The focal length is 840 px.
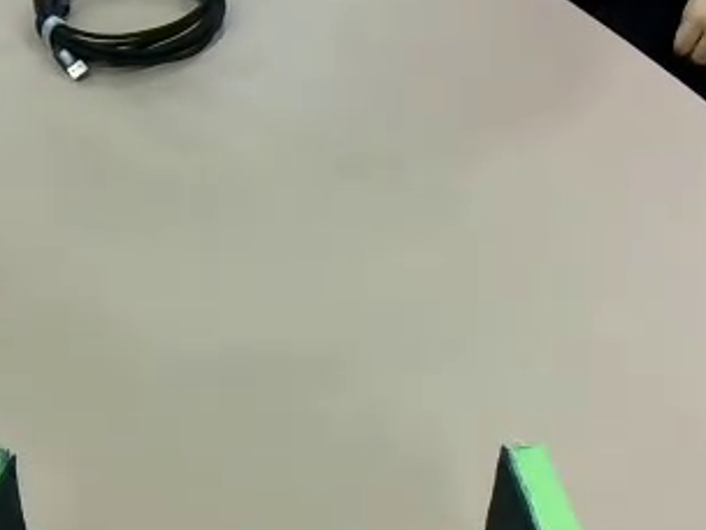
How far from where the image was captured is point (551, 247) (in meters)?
0.48

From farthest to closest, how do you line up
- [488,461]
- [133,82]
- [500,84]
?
[500,84] > [133,82] > [488,461]

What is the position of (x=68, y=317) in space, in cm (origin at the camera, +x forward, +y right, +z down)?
(40.8, -14.4, 2.6)

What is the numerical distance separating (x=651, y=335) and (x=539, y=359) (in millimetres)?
73

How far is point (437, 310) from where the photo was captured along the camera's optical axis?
0.44 meters

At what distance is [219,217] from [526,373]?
0.618 ft

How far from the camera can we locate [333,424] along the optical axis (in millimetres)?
384

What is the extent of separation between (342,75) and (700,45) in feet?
1.59

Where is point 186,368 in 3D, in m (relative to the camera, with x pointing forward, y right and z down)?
(0.395, -0.079, 0.050)

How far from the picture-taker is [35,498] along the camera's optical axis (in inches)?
13.30

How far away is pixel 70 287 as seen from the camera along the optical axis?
42.0 centimetres

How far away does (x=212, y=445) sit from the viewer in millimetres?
369

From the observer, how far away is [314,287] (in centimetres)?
43.9

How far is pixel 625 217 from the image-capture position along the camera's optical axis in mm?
507

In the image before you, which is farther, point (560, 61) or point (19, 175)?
point (560, 61)

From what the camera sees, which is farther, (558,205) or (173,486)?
(558,205)

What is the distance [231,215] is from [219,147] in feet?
0.20

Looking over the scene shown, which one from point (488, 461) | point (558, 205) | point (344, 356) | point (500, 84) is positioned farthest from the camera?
point (500, 84)

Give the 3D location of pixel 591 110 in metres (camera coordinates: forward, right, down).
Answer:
(0.580, 0.172, -0.110)

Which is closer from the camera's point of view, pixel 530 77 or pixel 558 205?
pixel 558 205

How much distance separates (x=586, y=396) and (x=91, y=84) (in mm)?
372

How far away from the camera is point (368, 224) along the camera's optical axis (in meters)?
0.48

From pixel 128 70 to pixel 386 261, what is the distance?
0.779 feet
